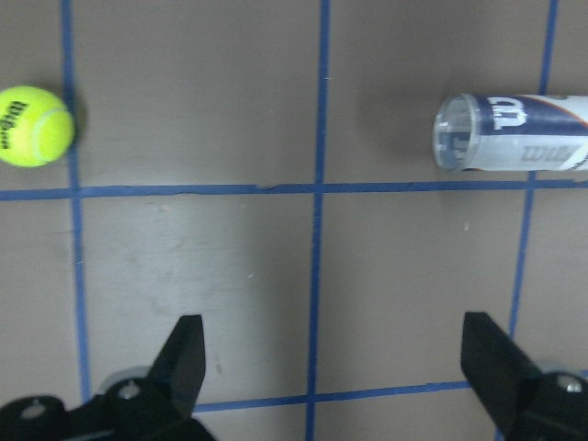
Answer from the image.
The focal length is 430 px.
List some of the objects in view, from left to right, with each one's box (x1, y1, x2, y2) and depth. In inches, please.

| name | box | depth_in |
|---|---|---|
| yellow tennis ball | [0, 85, 74, 167] | 13.8 |
| clear plastic tennis ball can | [433, 94, 588, 171] | 15.3 |

